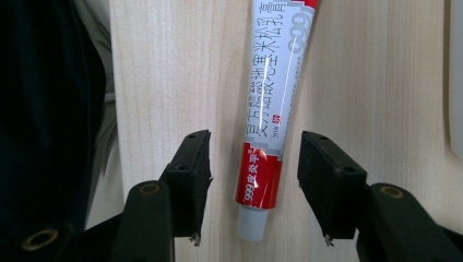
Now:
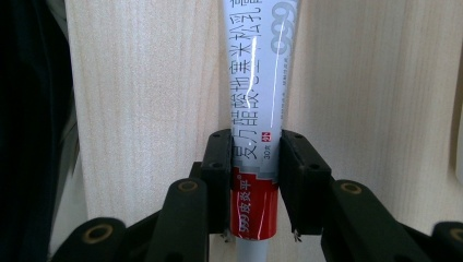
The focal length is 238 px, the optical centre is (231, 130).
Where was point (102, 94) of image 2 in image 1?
[137, 91]
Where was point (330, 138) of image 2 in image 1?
[332, 120]
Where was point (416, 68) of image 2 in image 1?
[404, 56]
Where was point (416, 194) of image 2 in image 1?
[417, 170]
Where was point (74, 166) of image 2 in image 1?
[106, 166]
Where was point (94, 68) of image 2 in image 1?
[131, 70]
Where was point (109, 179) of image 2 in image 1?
[143, 164]
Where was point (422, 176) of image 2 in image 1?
[420, 153]
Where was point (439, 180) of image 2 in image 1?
[438, 156]
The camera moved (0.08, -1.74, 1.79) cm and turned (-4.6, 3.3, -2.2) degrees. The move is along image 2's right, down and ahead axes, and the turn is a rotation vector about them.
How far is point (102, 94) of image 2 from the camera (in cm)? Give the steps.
Same point in image 1: (137, 91)
Lens distortion: small
Corrected for the turn = (137, 91) rotated by (4.6, -3.3, 2.2) degrees = (121, 66)
Shift in y = 66 − 94 = -28 px
Pixels from centre = 66 − 130 = -64 px
Depth = (focal length × move down − pixels from centre × move ahead) / shift = (238 × (-1.74) − (-64) × 1.79) / (-28) = (-414.12 − (-114.56)) / (-28) = -299.56 / (-28) = 10.7 cm
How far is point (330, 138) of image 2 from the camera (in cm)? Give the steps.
Same point in image 1: (332, 120)
Lens distortion: small
Corrected for the turn = (332, 120) rotated by (4.6, -3.3, 2.2) degrees = (317, 105)
Shift in y = 105 − 138 = -33 px
Pixels from centre = 105 − 130 = -25 px
Depth = (focal length × move down − pixels from centre × move ahead) / shift = (238 × (-1.74) − (-25) × 1.79) / (-33) = (-414.12 − (-44.75)) / (-33) = -369.37 / (-33) = 11.2 cm
